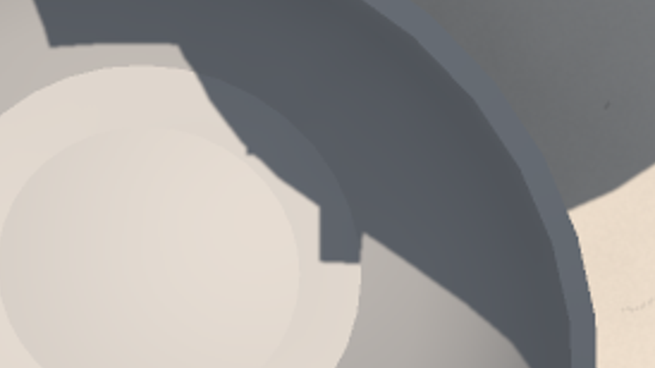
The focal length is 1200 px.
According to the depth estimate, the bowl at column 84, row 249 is 18.0 centimetres from the camera.
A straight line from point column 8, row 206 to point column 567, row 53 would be 8.5 centimetres long.
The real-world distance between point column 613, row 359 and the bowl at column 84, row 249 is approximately 8.3 centimetres.
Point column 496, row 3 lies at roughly 17.4 centimetres from the camera.
